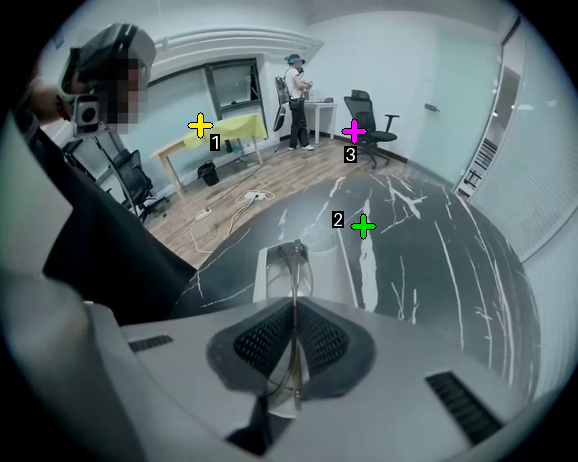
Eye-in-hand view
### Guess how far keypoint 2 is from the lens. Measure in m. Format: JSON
{"value_m": 0.19}

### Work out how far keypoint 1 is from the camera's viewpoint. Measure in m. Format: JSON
{"value_m": 1.75}

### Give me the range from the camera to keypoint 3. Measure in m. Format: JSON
{"value_m": 1.66}

